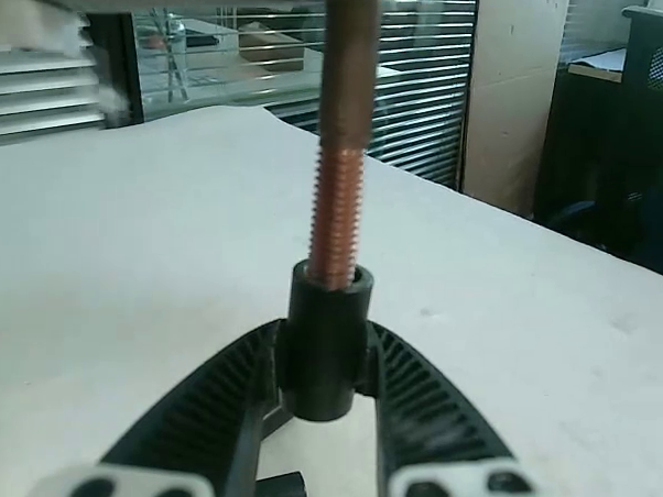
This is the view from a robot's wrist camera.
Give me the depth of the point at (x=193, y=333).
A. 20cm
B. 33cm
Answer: B. 33cm
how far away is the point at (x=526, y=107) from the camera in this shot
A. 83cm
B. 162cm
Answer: B. 162cm
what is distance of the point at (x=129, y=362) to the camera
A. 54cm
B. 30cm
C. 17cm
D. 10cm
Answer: B. 30cm
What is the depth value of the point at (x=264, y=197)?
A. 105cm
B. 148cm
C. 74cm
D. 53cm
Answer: D. 53cm
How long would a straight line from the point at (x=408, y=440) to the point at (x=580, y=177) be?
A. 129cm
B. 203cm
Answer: B. 203cm
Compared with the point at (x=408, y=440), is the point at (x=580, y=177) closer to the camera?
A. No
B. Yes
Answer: A. No
